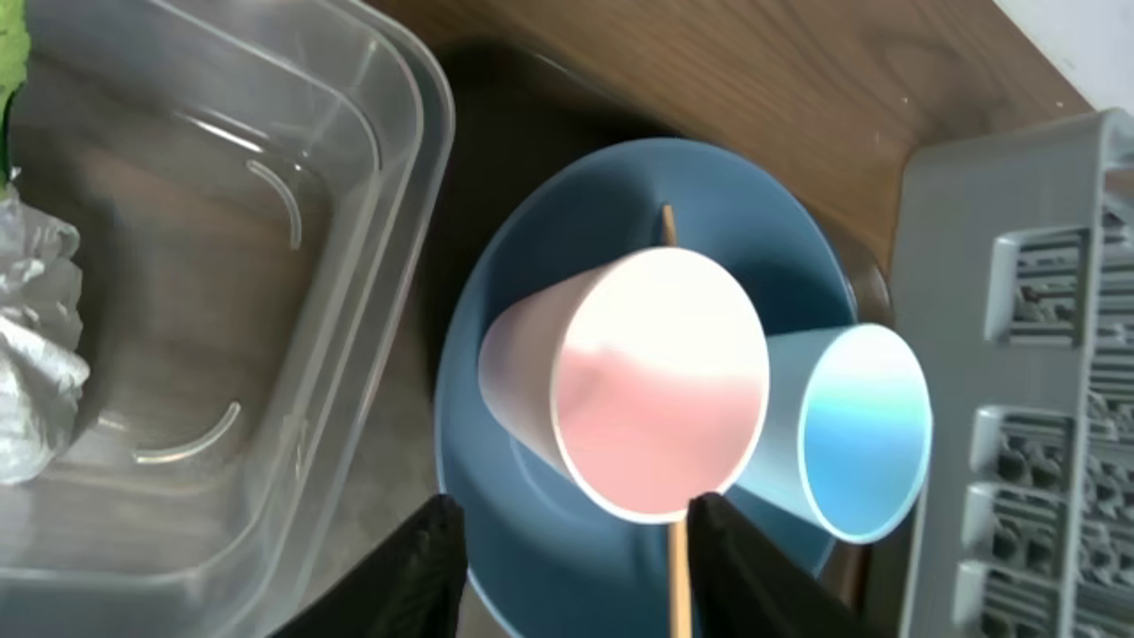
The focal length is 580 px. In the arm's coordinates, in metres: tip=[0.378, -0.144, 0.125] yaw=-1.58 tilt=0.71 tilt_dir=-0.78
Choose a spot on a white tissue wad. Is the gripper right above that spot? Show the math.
White tissue wad: pixel (45, 373)
Going straight down, the gripper lands at: (382, 421)
Offset right in the picture ~ -0.085 m
Offset up in the picture ~ 0.021 m
Picture right, in the arm's axes = (cos(yaw), sin(yaw)) = (cos(-1.58), sin(-1.58)) = (-0.009, -1.000)
Picture up, in the arm's axes = (-sin(yaw), cos(yaw)) = (1.000, -0.009)
Move = offset right * picture right + offset up * picture up = -0.085 * (-0.009, -1.000) + 0.021 * (1.000, -0.009) = (0.022, 0.085) m
Goal = tip + move = (0.378, -0.144) + (0.022, 0.085) = (0.400, -0.059) m
Length of the move = sqrt(0.022**2 + 0.085**2) = 0.088 m
Lined up (within 0.02 m)? 0.088 >= 0.02, so no
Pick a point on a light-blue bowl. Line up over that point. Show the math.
Light-blue bowl: pixel (564, 564)
Going straight down, the gripper lands at: (382, 421)
Offset right in the picture ~ 0.072 m
Offset up in the picture ~ -0.061 m
Picture right, in the arm's axes = (cos(yaw), sin(yaw)) = (cos(-1.58), sin(-1.58)) = (-0.009, -1.000)
Picture up, in the arm's axes = (-sin(yaw), cos(yaw)) = (1.000, -0.009)
Move = offset right * picture right + offset up * picture up = 0.072 * (-0.009, -1.000) + (-0.061) * (1.000, -0.009) = (-0.062, -0.071) m
Goal = tip + move = (0.378, -0.144) + (-0.062, -0.071) = (0.316, -0.215) m
Length of the move = sqrt((-0.062)**2 + (-0.071)**2) = 0.094 m
Lined up before the move (within 0.02 m)? 0.094 >= 0.02, so no
